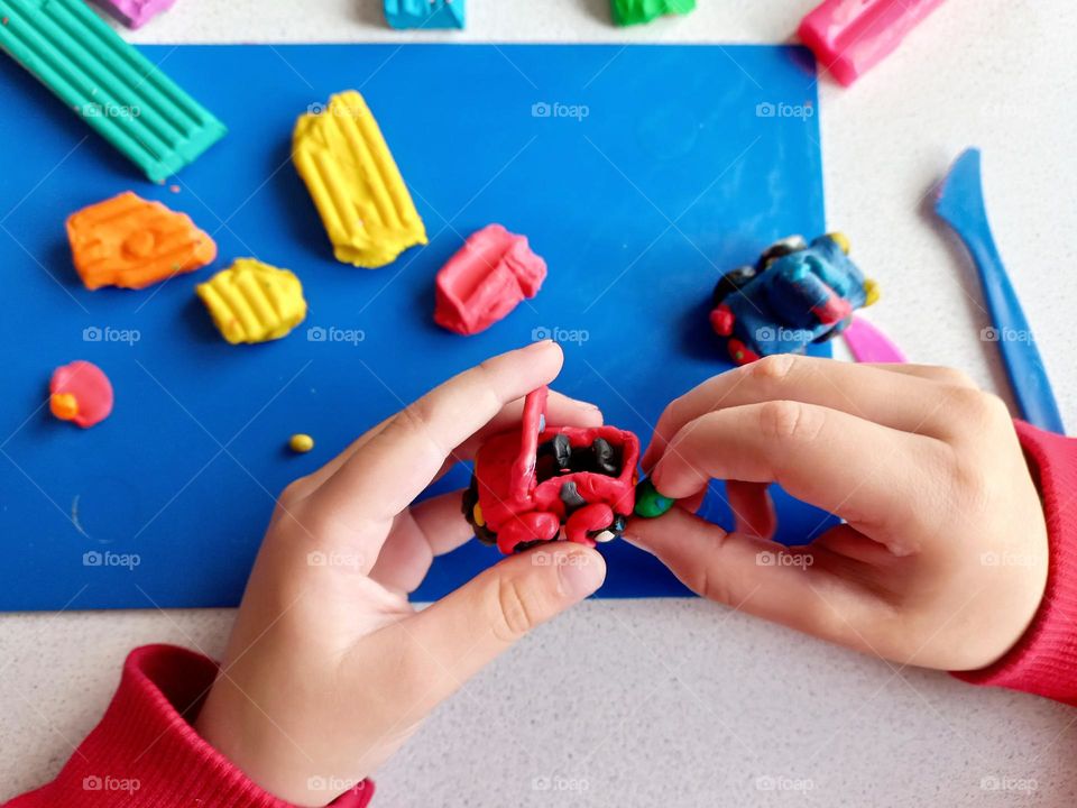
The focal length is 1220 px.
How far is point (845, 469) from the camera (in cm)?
25.6
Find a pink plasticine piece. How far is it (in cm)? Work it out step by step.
Position in the image: (487, 279)
Edges: (438, 323), (526, 244)
Apparent size = √((526 − 438)² + (323 − 244)²) = 118 px
Physical size ≈ 3.2 cm
Depth = focal length × physical size ÷ apparent size = 1220 × 3.2 ÷ 118 = 33.1 cm
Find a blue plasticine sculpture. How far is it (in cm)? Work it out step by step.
Position in the image: (789, 299)
Edges: (715, 330), (858, 269)
Apparent size = √((858 − 715)² + (330 − 269)²) = 155 px
Physical size ≈ 4.0 cm
Depth = focal length × physical size ÷ apparent size = 1220 × 4.0 ÷ 155 = 31.5 cm
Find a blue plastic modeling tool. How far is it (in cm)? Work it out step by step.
Position in the image: (997, 292)
Edges: (955, 162), (1051, 431)
Apparent size = √((1051 − 955)² + (431 − 162)²) = 286 px
Physical size ≈ 7.8 cm
Depth = focal length × physical size ÷ apparent size = 1220 × 7.8 ÷ 286 = 33.3 cm
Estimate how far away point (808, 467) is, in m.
0.257
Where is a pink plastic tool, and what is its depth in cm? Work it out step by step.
Position in the image: (871, 343)
Edges: (846, 329), (905, 361)
Apparent size = √((905 − 846)² + (361 − 329)²) = 67 px
Physical size ≈ 1.8 cm
Depth = focal length × physical size ÷ apparent size = 1220 × 1.8 ÷ 67 = 32.8 cm
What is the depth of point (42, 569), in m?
0.319
